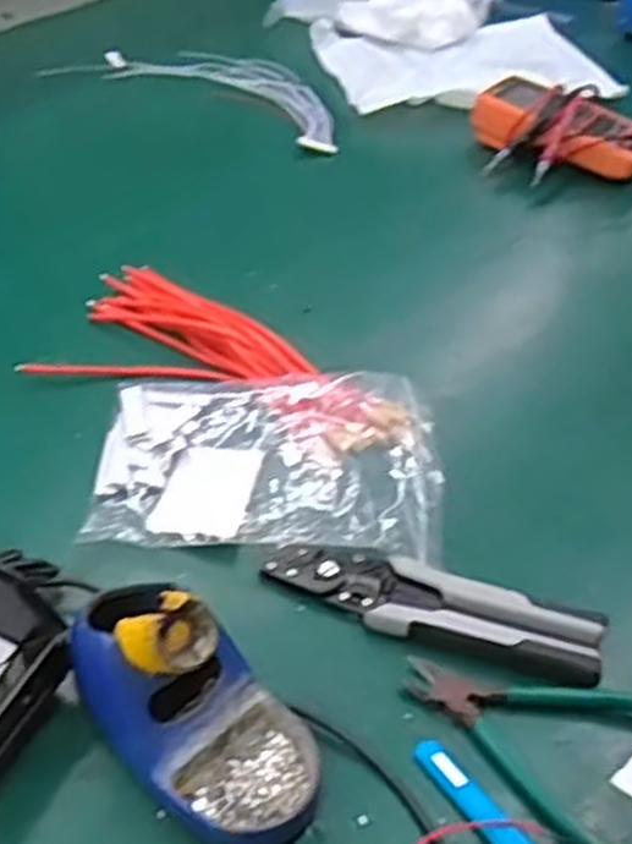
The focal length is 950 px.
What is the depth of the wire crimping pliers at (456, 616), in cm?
56.1
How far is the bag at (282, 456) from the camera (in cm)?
65.2
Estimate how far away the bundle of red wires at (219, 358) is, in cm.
74.2
